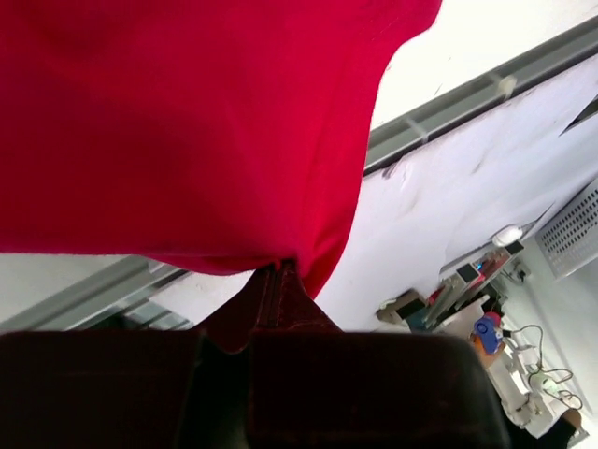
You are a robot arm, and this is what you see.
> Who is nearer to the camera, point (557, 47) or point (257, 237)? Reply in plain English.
Of point (557, 47) and point (257, 237), nearest the camera position is point (257, 237).
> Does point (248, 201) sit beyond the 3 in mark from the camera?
Yep
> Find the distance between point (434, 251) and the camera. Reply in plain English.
The distance between the lens and point (434, 251) is 18.9 in.
